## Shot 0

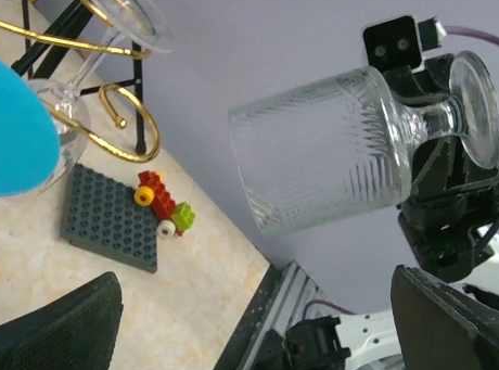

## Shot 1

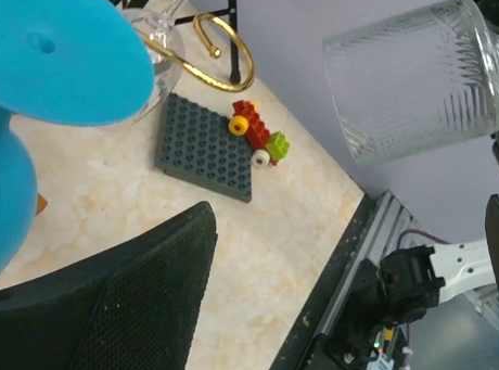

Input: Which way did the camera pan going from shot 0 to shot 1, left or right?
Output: Left
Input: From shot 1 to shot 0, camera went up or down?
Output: Up
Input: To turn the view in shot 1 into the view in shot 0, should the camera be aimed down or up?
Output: Up
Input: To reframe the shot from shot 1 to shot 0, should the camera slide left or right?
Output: Right
